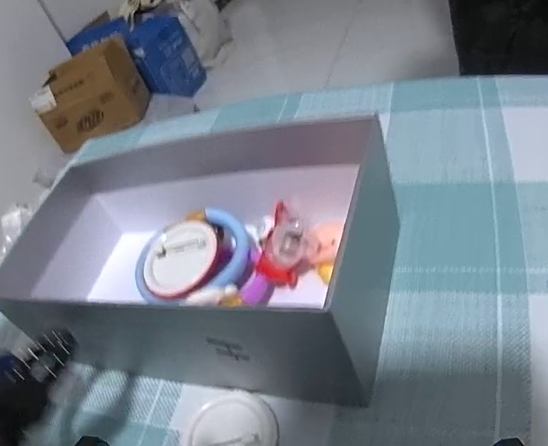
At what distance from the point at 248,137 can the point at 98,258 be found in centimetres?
13.1

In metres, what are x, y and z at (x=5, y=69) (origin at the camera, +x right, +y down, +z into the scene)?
(-0.751, -0.469, 1.054)

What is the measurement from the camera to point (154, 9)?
1.351 meters

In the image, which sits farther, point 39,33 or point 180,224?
point 39,33

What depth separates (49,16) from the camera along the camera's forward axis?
3.906ft

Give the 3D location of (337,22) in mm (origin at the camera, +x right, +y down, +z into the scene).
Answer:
(227, -779, 1587)

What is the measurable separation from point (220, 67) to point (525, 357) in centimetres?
160.3

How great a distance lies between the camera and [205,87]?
4.889 feet

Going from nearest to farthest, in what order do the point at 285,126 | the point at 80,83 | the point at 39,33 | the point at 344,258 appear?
the point at 344,258 < the point at 285,126 < the point at 80,83 < the point at 39,33

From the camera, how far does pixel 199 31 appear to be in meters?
1.489

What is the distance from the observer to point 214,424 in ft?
0.548

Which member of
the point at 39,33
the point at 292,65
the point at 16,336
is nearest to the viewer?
the point at 16,336

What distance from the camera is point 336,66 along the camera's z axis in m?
1.312

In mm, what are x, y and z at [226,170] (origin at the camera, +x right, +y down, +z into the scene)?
(-23, -27, 222)

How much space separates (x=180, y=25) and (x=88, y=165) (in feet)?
4.258

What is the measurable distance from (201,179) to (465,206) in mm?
134

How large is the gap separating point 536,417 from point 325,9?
1893 millimetres

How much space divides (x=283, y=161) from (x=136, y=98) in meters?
1.070

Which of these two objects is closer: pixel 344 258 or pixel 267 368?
pixel 344 258

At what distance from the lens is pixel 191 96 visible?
1.445 meters

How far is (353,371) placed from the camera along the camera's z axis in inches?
5.33

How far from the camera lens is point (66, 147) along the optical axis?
3.829ft
